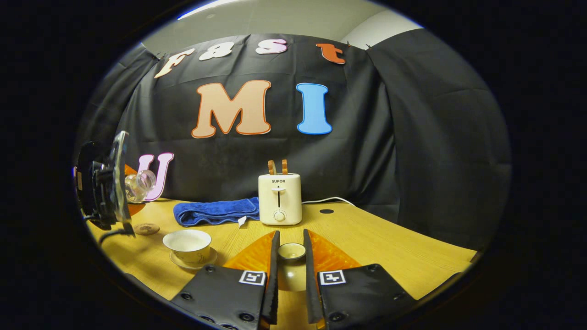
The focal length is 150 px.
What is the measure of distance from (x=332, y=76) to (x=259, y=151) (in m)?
0.631

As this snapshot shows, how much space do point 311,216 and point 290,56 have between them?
3.121 ft

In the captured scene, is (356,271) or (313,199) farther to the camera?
(313,199)

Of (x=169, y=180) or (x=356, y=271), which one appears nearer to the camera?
(x=356, y=271)

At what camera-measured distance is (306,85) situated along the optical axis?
63.9 cm

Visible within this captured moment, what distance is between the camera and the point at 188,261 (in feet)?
0.449

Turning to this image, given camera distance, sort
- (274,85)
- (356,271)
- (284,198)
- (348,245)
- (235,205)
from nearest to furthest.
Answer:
1. (356,271)
2. (348,245)
3. (284,198)
4. (235,205)
5. (274,85)

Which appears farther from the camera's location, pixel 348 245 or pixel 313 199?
pixel 313 199

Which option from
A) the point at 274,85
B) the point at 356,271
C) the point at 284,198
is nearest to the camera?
the point at 356,271

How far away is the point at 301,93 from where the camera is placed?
2.110 feet

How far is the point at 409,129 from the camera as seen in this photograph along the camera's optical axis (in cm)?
50.6

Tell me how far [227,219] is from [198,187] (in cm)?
37.2

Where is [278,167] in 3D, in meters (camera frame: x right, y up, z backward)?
(-0.067, 0.006, -0.688)

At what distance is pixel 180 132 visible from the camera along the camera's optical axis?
1.973 feet

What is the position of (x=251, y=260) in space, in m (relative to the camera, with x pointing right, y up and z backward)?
(-0.030, -0.077, -0.085)

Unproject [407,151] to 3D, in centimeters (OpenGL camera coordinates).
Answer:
(52.6, 8.7, -52.7)

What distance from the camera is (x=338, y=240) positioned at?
30.1 centimetres

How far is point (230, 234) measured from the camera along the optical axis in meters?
0.339

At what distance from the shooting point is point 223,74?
58.6cm

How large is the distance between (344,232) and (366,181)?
1.353 ft

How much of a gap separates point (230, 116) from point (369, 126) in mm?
689

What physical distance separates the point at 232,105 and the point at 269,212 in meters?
0.566

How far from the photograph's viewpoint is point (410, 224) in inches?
18.73
